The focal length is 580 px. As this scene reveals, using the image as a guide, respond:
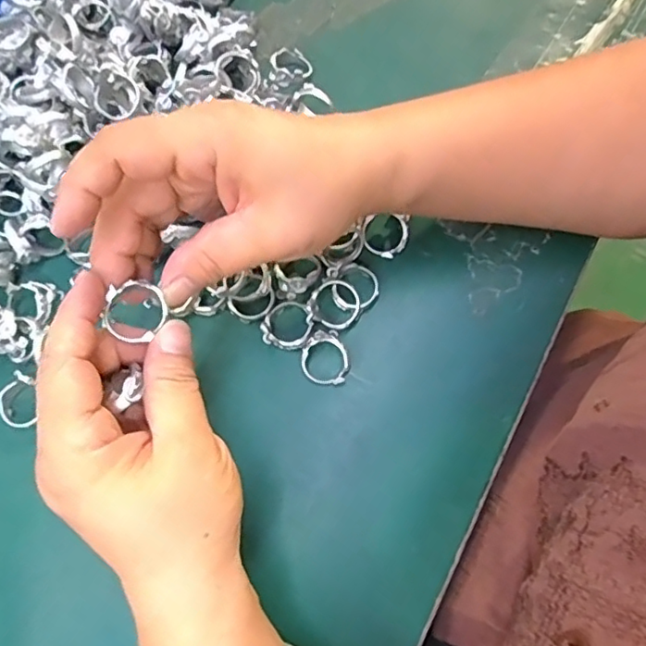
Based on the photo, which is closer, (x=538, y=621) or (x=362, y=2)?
(x=538, y=621)

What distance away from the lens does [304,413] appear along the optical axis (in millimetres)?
301

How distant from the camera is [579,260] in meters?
0.311

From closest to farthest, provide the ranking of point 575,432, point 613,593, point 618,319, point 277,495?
point 613,593 → point 575,432 → point 277,495 → point 618,319

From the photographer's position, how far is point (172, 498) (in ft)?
0.683

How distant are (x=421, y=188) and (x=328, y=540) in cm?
17.4

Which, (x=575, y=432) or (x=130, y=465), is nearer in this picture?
(x=130, y=465)

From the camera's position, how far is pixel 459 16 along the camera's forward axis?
35.3 centimetres

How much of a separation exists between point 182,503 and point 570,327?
0.322 m

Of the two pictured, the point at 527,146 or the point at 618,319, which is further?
the point at 618,319

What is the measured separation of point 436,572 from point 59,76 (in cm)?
31.9

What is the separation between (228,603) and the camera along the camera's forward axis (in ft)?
0.682

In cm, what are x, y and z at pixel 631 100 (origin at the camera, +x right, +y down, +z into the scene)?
(13.5, -9.7, 25.2)

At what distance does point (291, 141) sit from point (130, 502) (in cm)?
14.3

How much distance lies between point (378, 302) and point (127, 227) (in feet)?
0.451

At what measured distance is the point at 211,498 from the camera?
21.4 centimetres

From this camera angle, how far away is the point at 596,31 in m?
0.344

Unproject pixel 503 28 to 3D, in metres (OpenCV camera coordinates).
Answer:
(0.110, -0.179, 0.350)

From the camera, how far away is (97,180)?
0.674ft

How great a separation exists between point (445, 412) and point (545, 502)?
0.063m

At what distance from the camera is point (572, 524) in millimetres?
220

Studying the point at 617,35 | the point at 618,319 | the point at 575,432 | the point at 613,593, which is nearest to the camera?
the point at 613,593

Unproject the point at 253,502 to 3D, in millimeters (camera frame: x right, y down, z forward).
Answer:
(-35, 90, 290)
